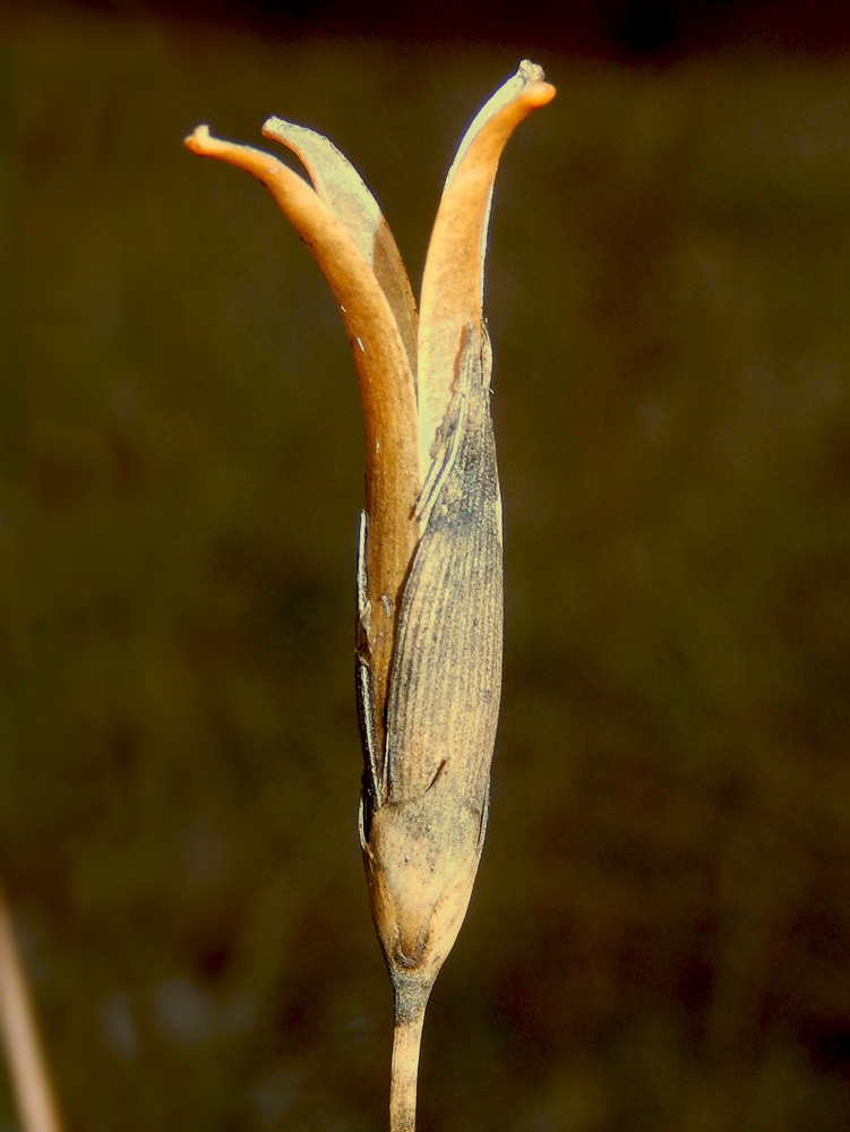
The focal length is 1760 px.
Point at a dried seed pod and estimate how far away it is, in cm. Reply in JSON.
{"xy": [439, 692], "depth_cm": 4.6}
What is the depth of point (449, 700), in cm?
4.6
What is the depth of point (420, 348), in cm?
4.6
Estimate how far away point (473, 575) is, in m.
0.046
